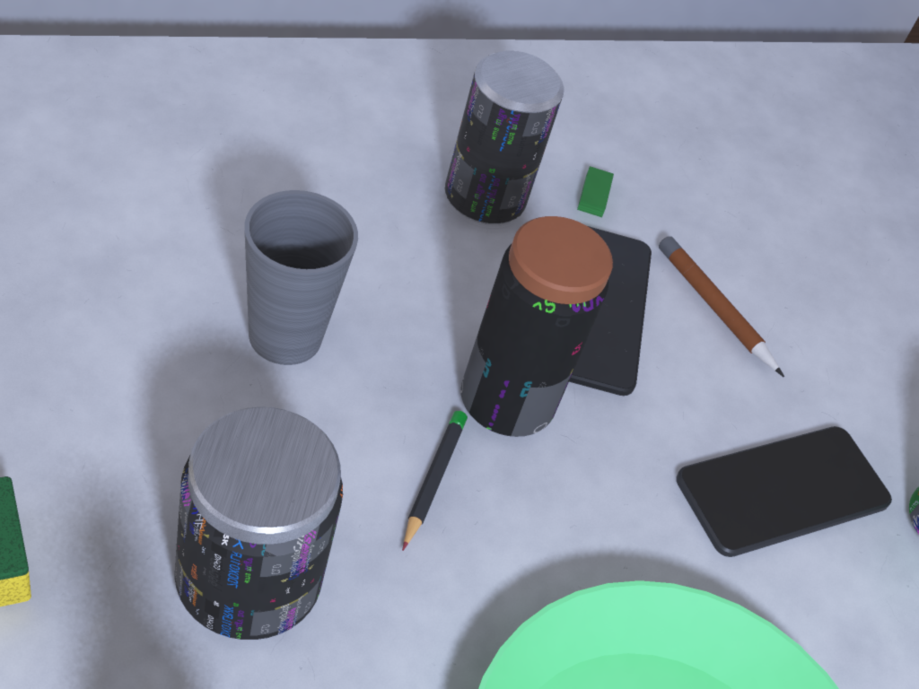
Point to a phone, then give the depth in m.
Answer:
(782,490), 0.905 m

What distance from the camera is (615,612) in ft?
2.60

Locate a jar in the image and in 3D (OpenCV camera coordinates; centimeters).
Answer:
(536, 325), at (4.7, -1.2, 80.4)

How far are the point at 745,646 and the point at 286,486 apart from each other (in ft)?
0.99

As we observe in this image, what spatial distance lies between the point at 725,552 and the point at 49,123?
1.920 ft

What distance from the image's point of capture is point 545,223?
81.3cm

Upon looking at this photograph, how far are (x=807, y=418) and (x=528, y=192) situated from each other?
0.27 meters

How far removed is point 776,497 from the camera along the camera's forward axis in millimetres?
900

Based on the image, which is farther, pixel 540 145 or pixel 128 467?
pixel 540 145

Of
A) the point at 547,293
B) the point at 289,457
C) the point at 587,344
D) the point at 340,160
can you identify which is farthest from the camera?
the point at 340,160

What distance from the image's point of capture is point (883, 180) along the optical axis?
3.794 feet

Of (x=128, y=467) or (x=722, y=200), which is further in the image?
(x=722, y=200)

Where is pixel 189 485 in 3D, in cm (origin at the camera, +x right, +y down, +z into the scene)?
(-14.1, 7.4, 69.3)

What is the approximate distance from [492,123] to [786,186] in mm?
312

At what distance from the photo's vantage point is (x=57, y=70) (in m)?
1.04

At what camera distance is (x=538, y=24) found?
1.29 meters

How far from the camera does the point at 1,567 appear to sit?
725mm

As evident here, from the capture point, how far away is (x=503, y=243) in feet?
3.33

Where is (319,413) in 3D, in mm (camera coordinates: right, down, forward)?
(-93, 46, 879)
